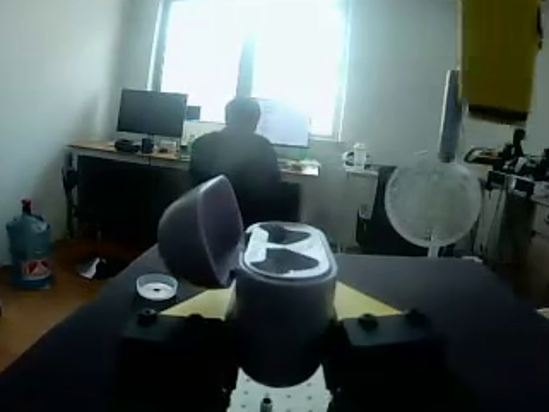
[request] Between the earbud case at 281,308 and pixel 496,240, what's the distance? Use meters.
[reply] Just about 2.478 m.
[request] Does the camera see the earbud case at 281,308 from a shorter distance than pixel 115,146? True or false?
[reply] true
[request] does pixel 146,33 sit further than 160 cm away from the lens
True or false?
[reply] true
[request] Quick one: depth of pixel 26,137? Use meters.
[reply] 1.827 m.
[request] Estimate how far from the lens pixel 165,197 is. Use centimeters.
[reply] Looks like 265.4 cm.
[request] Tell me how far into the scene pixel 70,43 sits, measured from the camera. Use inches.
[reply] I'd say 80.1 in.
